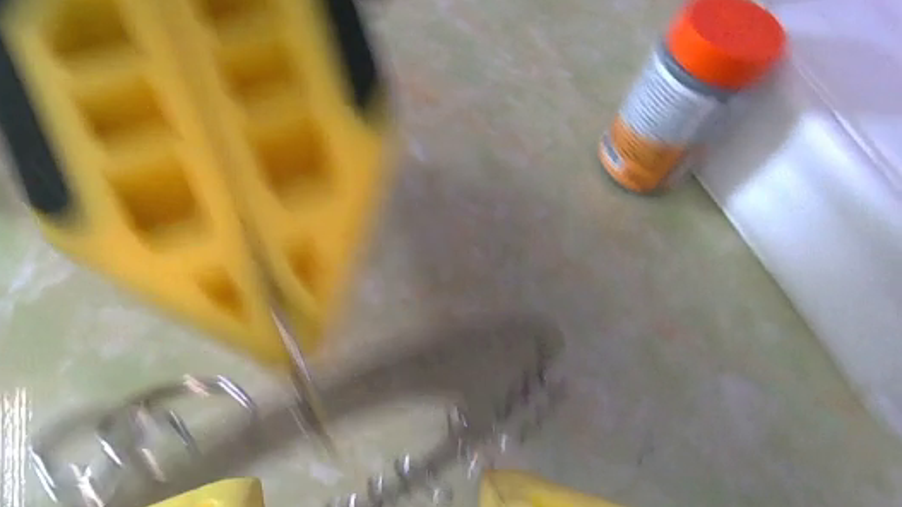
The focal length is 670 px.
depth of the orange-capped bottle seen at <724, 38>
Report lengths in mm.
316 mm

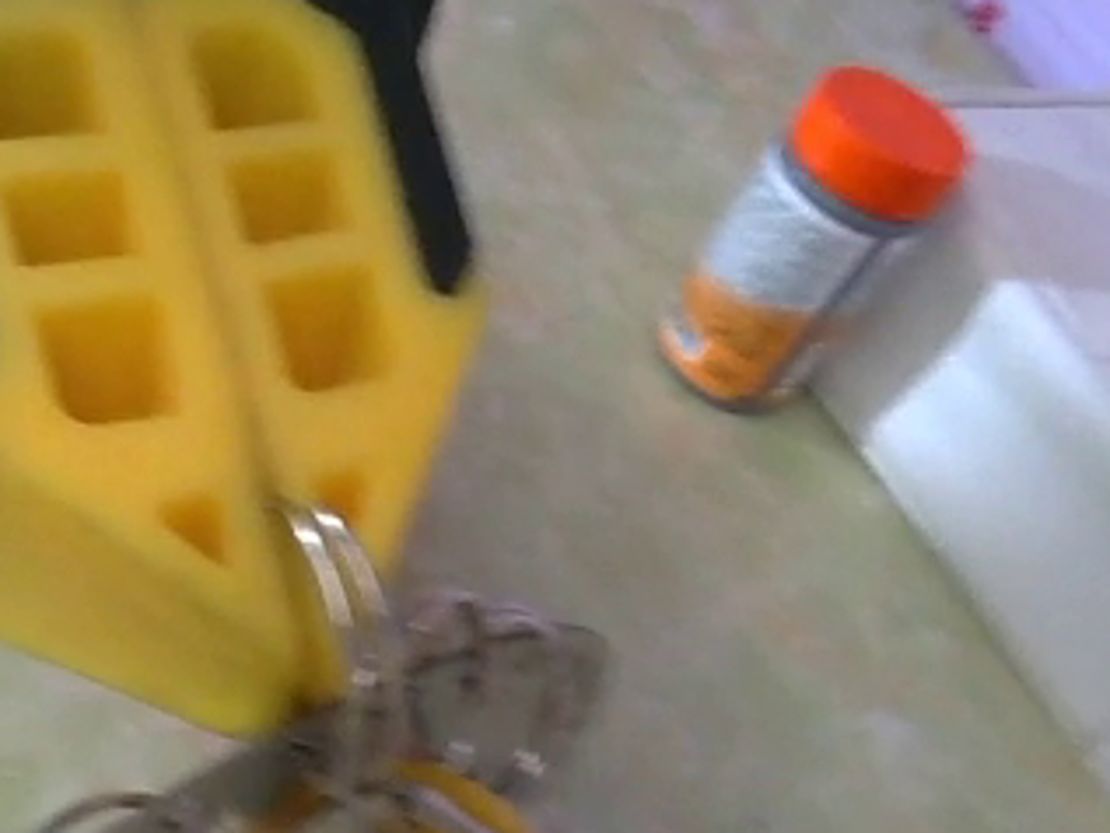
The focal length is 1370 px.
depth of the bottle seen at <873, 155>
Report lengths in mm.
391 mm

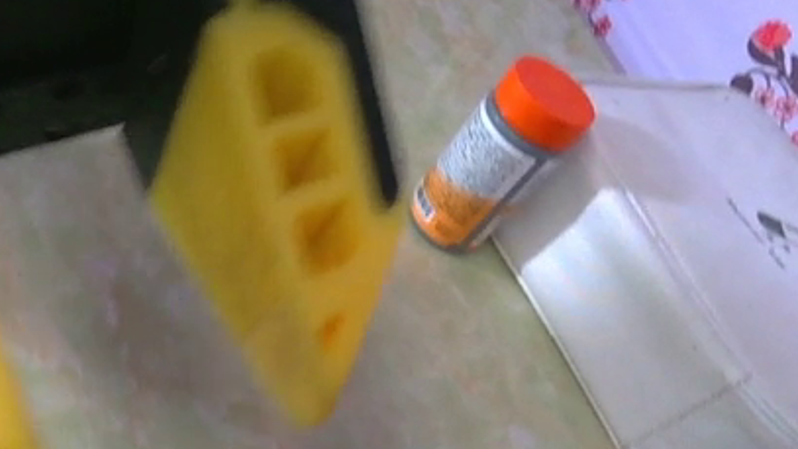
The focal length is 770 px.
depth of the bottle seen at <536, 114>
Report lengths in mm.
380 mm

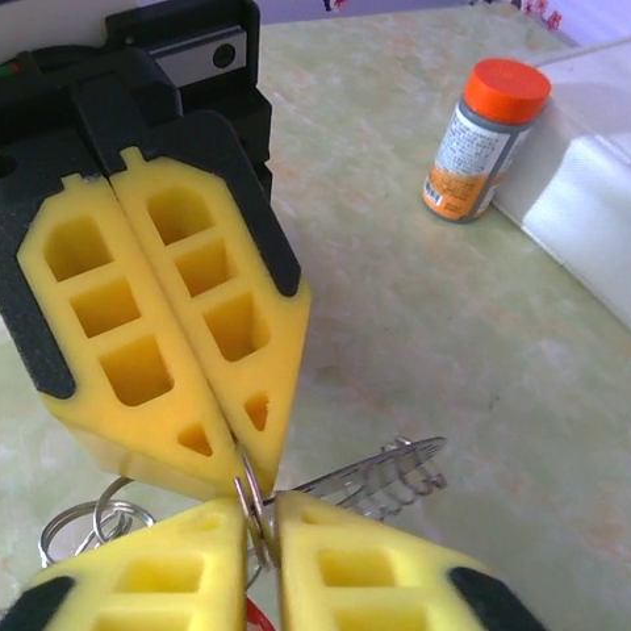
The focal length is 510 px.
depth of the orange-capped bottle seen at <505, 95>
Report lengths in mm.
323 mm

